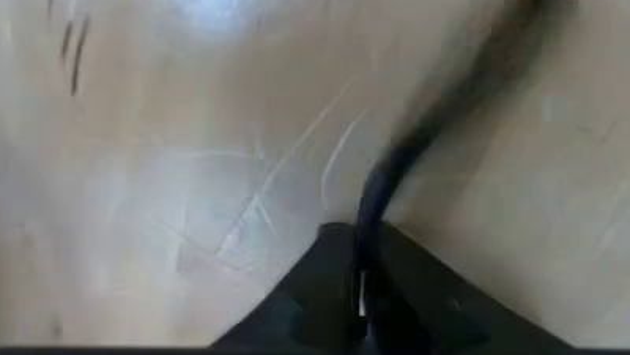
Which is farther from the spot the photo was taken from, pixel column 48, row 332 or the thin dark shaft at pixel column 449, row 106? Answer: Comparing how far pixel column 48, row 332 and the thin dark shaft at pixel column 449, row 106 are from the camera, the farther is pixel column 48, row 332.
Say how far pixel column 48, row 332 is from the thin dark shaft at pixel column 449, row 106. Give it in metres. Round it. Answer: A straight line from pixel column 48, row 332 to the thin dark shaft at pixel column 449, row 106 would be 0.10 metres long.
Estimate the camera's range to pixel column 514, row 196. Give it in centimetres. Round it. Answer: The camera sees pixel column 514, row 196 at a depth of 10 centimetres.
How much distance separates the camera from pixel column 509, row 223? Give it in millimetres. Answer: The camera sees pixel column 509, row 223 at a depth of 99 millimetres.
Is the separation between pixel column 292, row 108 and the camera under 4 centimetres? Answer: no
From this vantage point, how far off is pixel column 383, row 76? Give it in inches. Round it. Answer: The estimated depth of pixel column 383, row 76 from the camera is 3 inches.
